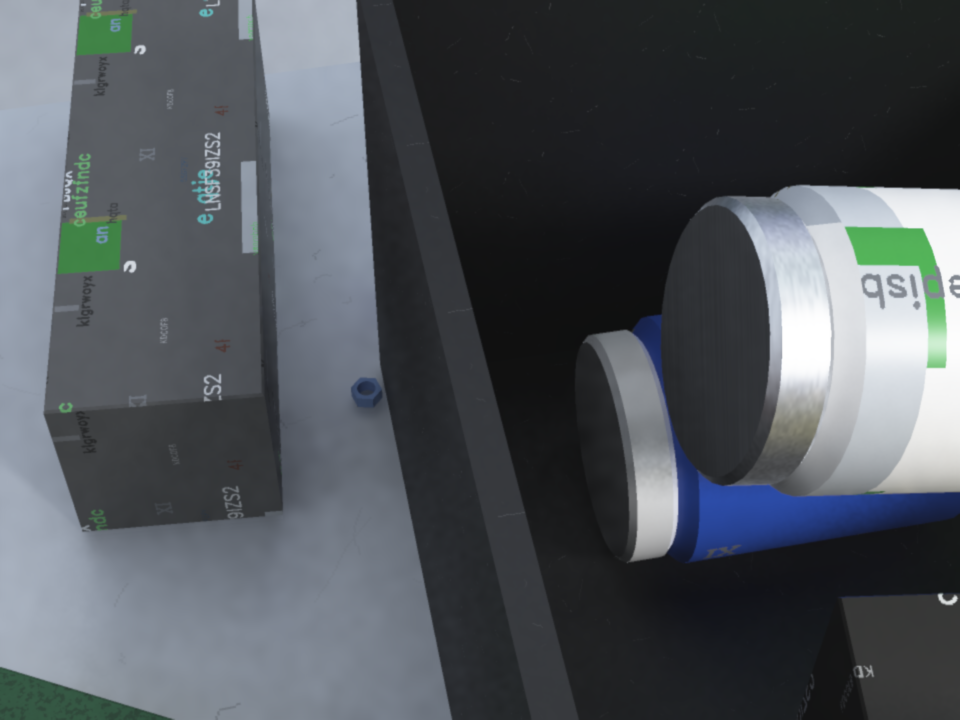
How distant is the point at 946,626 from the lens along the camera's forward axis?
0.418m

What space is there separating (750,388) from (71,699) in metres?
0.226

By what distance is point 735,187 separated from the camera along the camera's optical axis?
525mm

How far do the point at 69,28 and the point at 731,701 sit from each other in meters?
1.708

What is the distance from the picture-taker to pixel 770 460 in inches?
13.70

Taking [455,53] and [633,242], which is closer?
[455,53]

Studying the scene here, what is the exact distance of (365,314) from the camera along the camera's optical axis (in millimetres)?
588

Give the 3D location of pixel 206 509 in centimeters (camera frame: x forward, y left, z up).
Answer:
(52.2, 9.0, -4.9)

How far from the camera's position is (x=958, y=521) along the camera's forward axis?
1.727 feet

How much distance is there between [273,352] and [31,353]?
0.095 m

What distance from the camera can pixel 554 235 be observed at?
526 millimetres

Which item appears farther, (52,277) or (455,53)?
(52,277)

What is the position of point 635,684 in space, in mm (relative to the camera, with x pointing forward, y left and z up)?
(487, -48, -100)

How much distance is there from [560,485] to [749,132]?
0.435ft

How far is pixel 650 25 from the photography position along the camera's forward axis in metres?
0.466

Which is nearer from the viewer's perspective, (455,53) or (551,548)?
(455,53)

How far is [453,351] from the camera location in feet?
1.161
